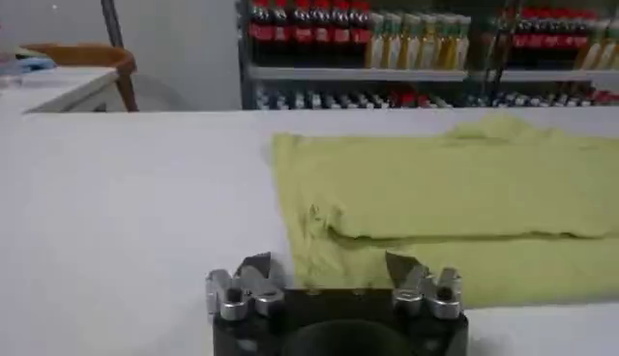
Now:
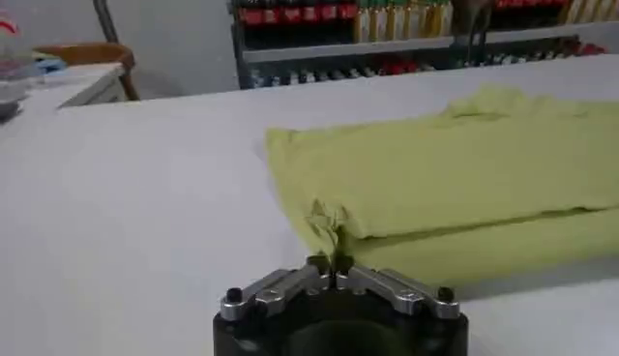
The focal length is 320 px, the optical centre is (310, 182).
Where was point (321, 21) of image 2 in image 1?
[333, 43]
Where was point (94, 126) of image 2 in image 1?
[58, 138]
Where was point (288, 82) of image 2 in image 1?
[293, 102]
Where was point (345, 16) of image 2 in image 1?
[358, 41]
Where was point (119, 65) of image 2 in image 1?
[113, 70]
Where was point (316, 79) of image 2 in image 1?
[322, 102]
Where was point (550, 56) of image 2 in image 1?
[564, 99]
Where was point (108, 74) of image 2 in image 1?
[99, 79]
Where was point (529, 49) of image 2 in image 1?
[543, 91]
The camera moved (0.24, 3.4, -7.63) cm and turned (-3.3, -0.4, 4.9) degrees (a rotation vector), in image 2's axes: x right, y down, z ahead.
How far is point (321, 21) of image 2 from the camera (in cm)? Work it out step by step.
Match in image 1: (333, 43)
Lens distortion: small
Without the rotation = (333, 43) rotated by (3.3, 0.4, -4.9) degrees = (323, 19)
Shift in x = 323 - 321 = 2 px, too small to triangulate
Estimated depth ≈ 126.7 cm
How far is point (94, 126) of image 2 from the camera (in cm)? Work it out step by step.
Match in image 1: (58, 138)
Lens distortion: small
Without the rotation = (58, 138) rotated by (3.3, 0.4, -4.9) degrees = (56, 141)
Shift in x = 56 - 94 = -38 px
Pixels from centre = 56 - 310 = -254 px
Depth = (focal length · move right - pixels from centre · move ahead) / shift = (320 · 0.24 - (-254) · (-7.63)) / (-38) = (76.8 - 1938.02) / (-38) = -1861.22 / (-38) = 49.0 cm
